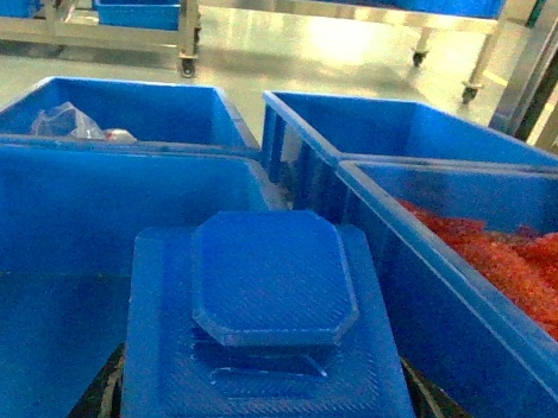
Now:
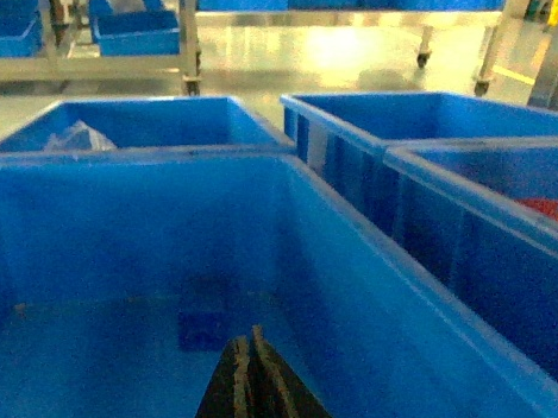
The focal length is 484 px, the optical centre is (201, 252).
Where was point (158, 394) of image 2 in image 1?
hidden
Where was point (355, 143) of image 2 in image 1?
[317, 150]
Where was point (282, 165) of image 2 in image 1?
[244, 169]
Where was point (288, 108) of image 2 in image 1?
[269, 105]
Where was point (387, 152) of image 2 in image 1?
[339, 164]
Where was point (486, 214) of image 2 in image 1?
[400, 233]
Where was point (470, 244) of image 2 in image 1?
[389, 256]
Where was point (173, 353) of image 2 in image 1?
hidden
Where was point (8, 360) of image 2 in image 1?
out of view
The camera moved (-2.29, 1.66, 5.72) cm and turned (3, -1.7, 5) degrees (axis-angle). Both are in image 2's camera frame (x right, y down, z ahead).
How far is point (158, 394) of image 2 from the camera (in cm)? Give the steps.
In image 1: hidden, so can't triangulate
Estimated depth ~ 39.7 cm
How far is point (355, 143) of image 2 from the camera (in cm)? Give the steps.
In image 1: (317, 150)
Lens distortion: small
Without the rotation = (317, 150) rotated by (-3, 1.7, -5) degrees = (323, 165)
Parallax in x = 323 - 355 = -32 px
Pixels from centre = 323 - 201 = 122 px
Depth = (focal length * move right - pixels from centre * move ahead) / parallax = (484 * (-2.29) - 122 * 5.72) / (-32) = (-1108.36 - 697.84) / (-32) = -1806.2 / (-32) = 56.4 cm
